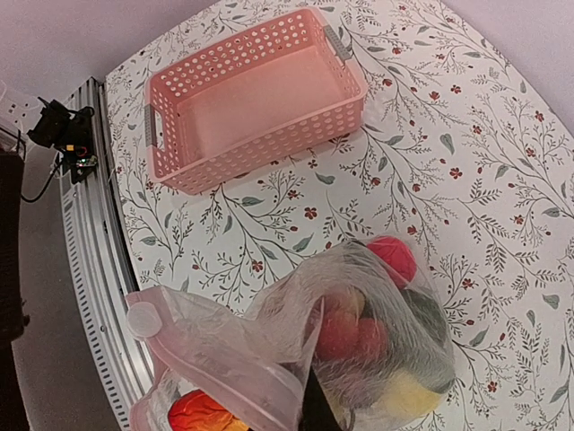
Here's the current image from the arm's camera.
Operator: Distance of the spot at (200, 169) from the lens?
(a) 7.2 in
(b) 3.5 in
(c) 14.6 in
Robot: (c) 14.6 in
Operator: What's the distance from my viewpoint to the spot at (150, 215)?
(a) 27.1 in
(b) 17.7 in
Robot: (b) 17.7 in
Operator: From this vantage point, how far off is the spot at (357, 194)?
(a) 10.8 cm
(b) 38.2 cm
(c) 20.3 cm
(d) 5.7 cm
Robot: (b) 38.2 cm
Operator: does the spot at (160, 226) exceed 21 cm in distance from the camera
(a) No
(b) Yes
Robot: (b) Yes
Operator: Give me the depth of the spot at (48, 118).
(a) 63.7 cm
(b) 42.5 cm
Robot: (b) 42.5 cm
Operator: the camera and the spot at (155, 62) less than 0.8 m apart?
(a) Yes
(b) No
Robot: (a) Yes
